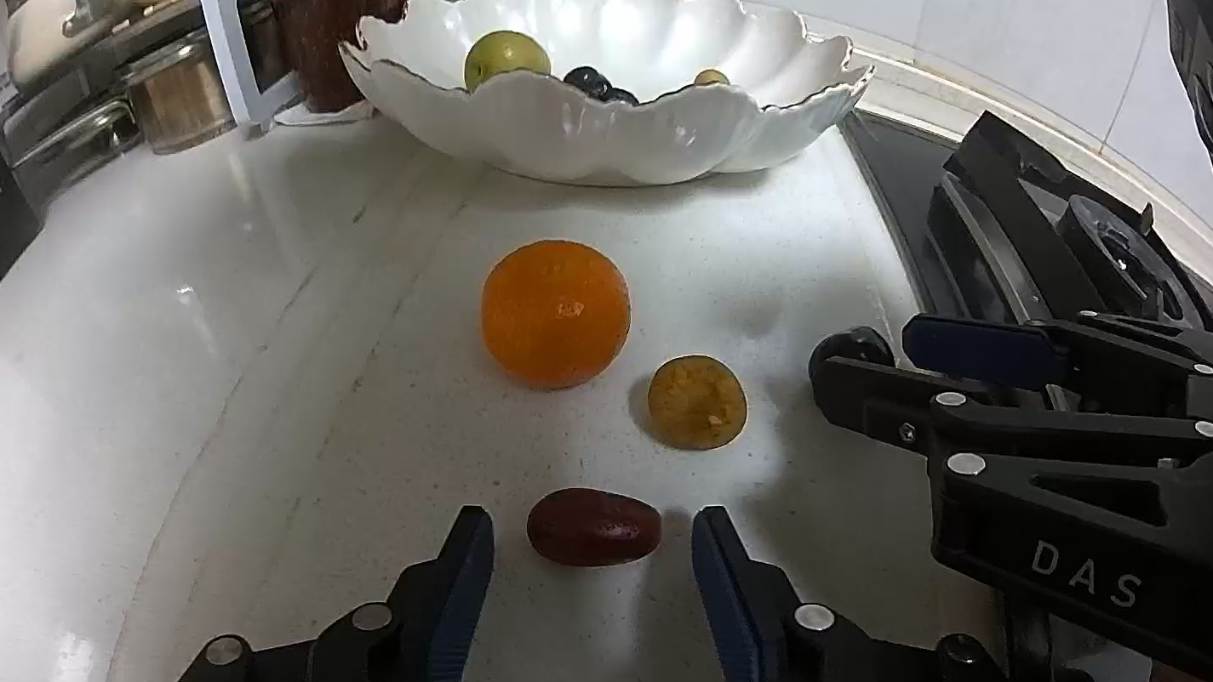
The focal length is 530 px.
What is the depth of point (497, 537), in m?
0.132
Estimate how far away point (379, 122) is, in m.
0.290
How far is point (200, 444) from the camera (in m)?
0.143
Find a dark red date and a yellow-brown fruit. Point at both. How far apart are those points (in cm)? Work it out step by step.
Dark red date: at (592, 526), depth: about 12.0 cm
Yellow-brown fruit: at (696, 403), depth: about 13.5 cm
Difference across the image: about 3.9 cm
Depth difference = 13.5 - 12.0 = 1.5 cm
Straight-line distance = sqrt(difference across the image^2 + depth difference^2) = sqrt(3.9^2 + 1.5^2) = 4.2 cm
